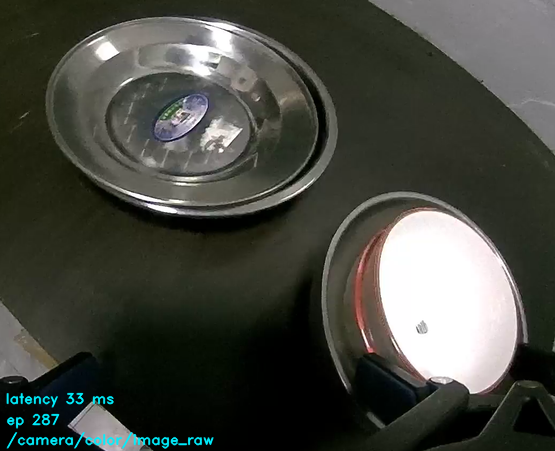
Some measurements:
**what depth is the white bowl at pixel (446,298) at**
0.162 meters.

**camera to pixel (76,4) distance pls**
0.283 meters.

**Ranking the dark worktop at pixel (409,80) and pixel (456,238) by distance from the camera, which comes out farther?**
The dark worktop at pixel (409,80).

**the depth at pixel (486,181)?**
0.319 meters.

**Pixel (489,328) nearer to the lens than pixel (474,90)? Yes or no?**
Yes.

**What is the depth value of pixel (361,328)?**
0.149 meters.

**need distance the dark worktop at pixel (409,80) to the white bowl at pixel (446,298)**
0.267 meters.

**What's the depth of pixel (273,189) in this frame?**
0.202 meters.

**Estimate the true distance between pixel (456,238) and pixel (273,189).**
0.094 meters.

